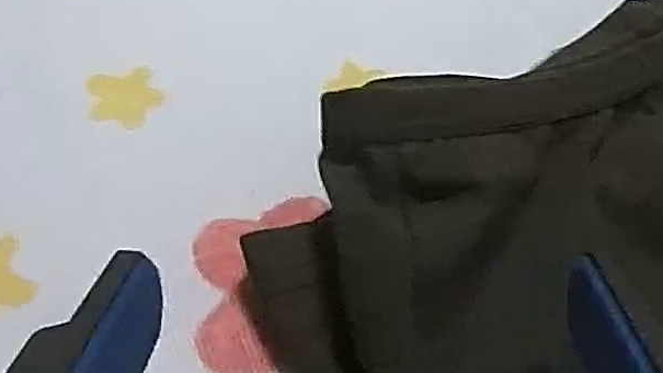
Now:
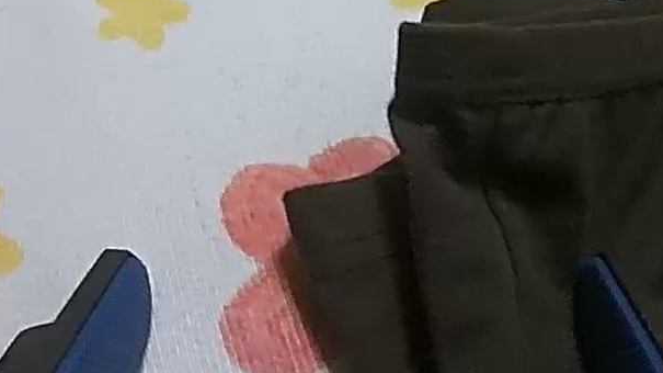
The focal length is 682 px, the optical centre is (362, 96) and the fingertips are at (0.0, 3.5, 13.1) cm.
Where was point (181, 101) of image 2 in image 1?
[159, 169]
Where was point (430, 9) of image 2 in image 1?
[355, 94]
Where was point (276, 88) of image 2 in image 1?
[233, 155]
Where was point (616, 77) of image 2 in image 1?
[498, 119]
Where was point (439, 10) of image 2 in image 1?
[362, 95]
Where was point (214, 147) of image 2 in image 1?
[186, 203]
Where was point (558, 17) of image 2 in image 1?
[455, 84]
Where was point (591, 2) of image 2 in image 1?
[487, 85]
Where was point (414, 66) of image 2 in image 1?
[334, 119]
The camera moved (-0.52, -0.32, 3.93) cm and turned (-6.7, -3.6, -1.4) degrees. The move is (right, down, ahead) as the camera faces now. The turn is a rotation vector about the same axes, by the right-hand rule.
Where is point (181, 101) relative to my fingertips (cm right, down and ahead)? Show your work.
Same point in image 1: (159, 169)
Lens distortion: too large to triangulate
Depth by eye ≈ 14.4 cm
Right of the camera = (x − centre x) × depth ÷ focal length = (181 − 362) × 14.4 ÷ 682 = -3.8 cm
Down from the camera = (y − centre y) × depth ÷ focal length = (101 − 96) × 14.4 ÷ 682 = 0.1 cm
From the fingertips = (right, down, depth) − fingertips = (-3.8, 0.1, 14.4) − (0.0, 3.5, 13.1) = (-3.8, -3.4, 1.3) cm
Between the fingers? no
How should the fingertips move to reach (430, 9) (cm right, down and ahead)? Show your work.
Same point in image 1: (355, 94)
Lens distortion: small
With the camera's turn undone = (355, 94) rotated by (6.7, 3.6, 1.4) degrees = (399, 14)
Disparity in x = 399 − 430 = -31 px
Pixels from centre = 399 − 362 = 37 px
Depth = (focal length × move right − pixels from centre × move ahead) ÷ disparity = (682 × (-0.52) − 37 × 3.93) ÷ (-31) = (-354.64 − 145.41) ÷ (-31) = -500.05 ÷ (-31) = 16.1 cm
Right of the camera = (x − centre x) × depth ÷ focal length = (430 − 362) × 16.1 ÷ 682 = 1.6 cm
Down from the camera = (y − centre y) × depth ÷ focal length = (9 − 96) × 16.1 ÷ 682 = -2.1 cm
From the fingertips = (right, down, depth) − fingertips = (1.6, -2.1, 16.1) − (0.0, 3.5, 13.1) = (1.6, -5.6, 3.0) cm
Between the fingers? no
